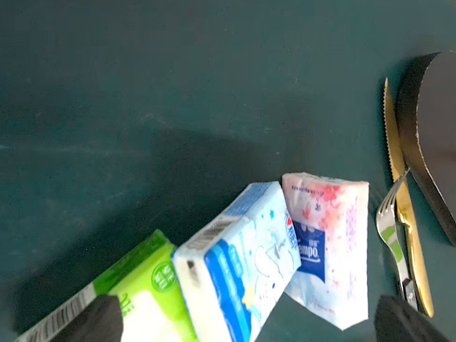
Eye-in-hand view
Question: Within 1.5 inches, is the end effector aimed at the light blue pack at (238, 270)?
Answer: yes

